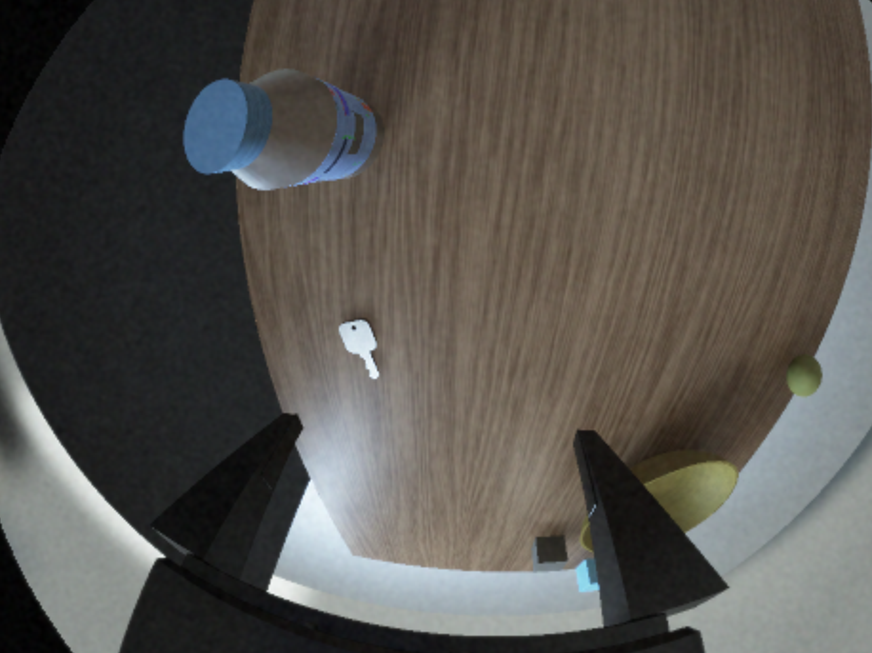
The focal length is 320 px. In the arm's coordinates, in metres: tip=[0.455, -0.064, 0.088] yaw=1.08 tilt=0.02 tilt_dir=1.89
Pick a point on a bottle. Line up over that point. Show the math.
Bottle: at (282, 130)
Where the gripper would land: (452, 312)
Gap right in the image ≈ -0.046 m
Gap up in the image ≈ 0.106 m
Image right, in the arm's axes = (cos(yaw), sin(yaw)) = (cos(1.08), sin(1.08)) = (0.471, 0.882)
Image up, in the arm's axes = (-sin(yaw), cos(yaw)) = (-0.882, 0.471)
Move = gap right · image right + gap up · image up = -0.046 · (0.471, 0.882) + 0.106 · (-0.882, 0.471) = (-0.115, 0.009) m
New position = tip + move = (0.455, -0.064) + (-0.115, 0.009) = (0.340, -0.055) m
Length of the move = √((-0.115)² + 0.009²) = 0.115 m
Lined up already (within 0.02 m)? 0.115 ≥ 0.02, so no
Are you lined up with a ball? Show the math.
Ball: at (804, 375)
Where the gripper would land: (452, 312)
Gap right in the image ≈ 0.325 m
Gap up in the image ≈ -0.035 m
Image right, in the arm's axes = (cos(yaw), sin(yaw)) = (cos(1.08), sin(1.08)) = (0.471, 0.882)
Image up, in the arm's axes = (-sin(yaw), cos(yaw)) = (-0.882, 0.471)
Move = gap right · image right + gap up · image up = 0.325 · (0.471, 0.882) + (-0.035) · (-0.882, 0.471) = (0.184, 0.270) m
New position = tip + move = (0.455, -0.064) + (0.184, 0.270) = (0.639, 0.206) m
Length of the move = √(0.184² + 0.270²) = 0.327 m
Lined up (within 0.02 m)? 0.327 ≥ 0.02, so no
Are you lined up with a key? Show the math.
Key: at (360, 341)
Where the gripper would land: (452, 312)
Gap right in the image ≈ -0.063 m
Gap up in the image ≈ -0.021 m
Image right, in the arm's axes = (cos(yaw), sin(yaw)) = (cos(1.08), sin(1.08)) = (0.471, 0.882)
Image up, in the arm's axes = (-sin(yaw), cos(yaw)) = (-0.882, 0.471)
Move = gap right · image right + gap up · image up = -0.063 · (0.471, 0.882) + (-0.021) · (-0.882, 0.471) = (-0.011, -0.065) m
New position = tip + move = (0.455, -0.064) + (-0.011, -0.065) = (0.444, -0.129) m
Length of the move = √((-0.011)² + (-0.065)²) = 0.066 m
Lined up (within 0.02 m)? 0.066 ≥ 0.02, so no
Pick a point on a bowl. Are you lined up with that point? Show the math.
Bowl: at (682, 488)
Where the gripper would land: (452, 312)
Gap right in the image ≈ 0.259 m
Gap up in the image ≈ -0.211 m
Image right, in the arm's axes = (cos(yaw), sin(yaw)) = (cos(1.08), sin(1.08)) = (0.471, 0.882)
Image up, in the arm's axes = (-sin(yaw), cos(yaw)) = (-0.882, 0.471)
Move = gap right · image right + gap up · image up = 0.259 · (0.471, 0.882) + (-0.211) · (-0.882, 0.471) = (0.308, 0.129) m
New position = tip + move = (0.455, -0.064) + (0.308, 0.129) = (0.763, 0.065) m
Length of the move = √(0.308² + 0.129²) = 0.334 m
Lined up (within 0.02 m)? 0.334 ≥ 0.02, so no
